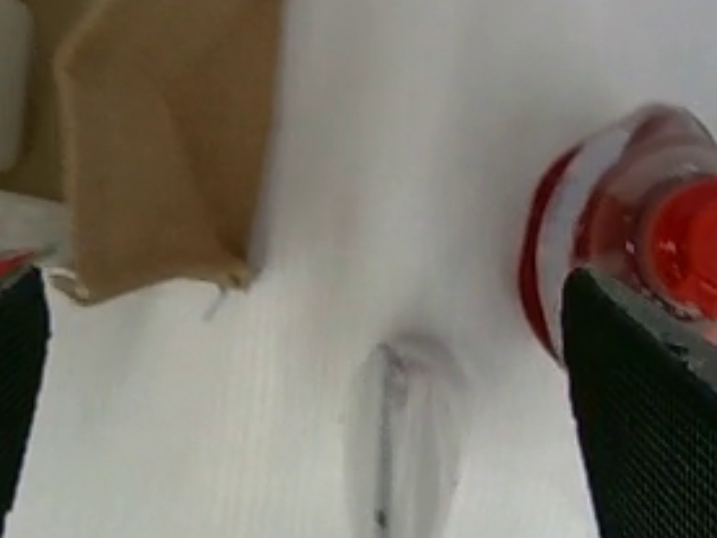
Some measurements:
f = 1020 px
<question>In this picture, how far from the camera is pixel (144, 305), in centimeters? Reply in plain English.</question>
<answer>The distance between the lens and pixel (144, 305) is 43.3 cm.</answer>
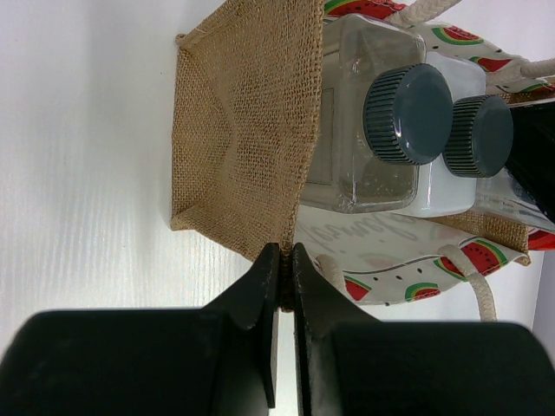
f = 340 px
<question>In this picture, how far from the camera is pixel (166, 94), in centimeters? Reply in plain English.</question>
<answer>The distance between the lens and pixel (166, 94) is 24.1 cm.</answer>
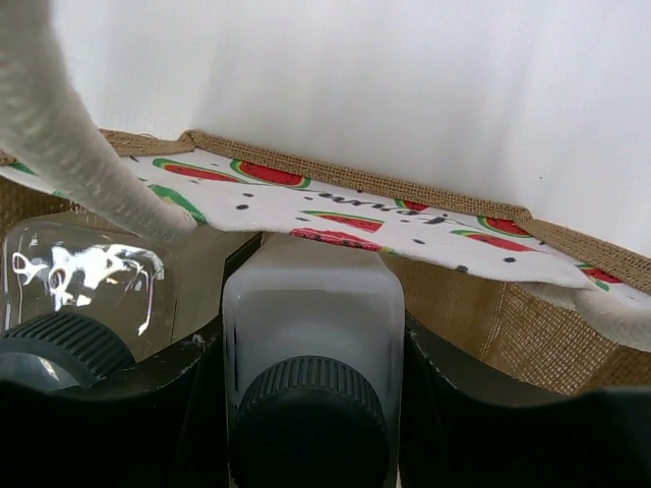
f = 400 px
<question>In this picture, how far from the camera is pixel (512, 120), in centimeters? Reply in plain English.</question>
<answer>The distance between the lens and pixel (512, 120) is 24.1 cm.</answer>
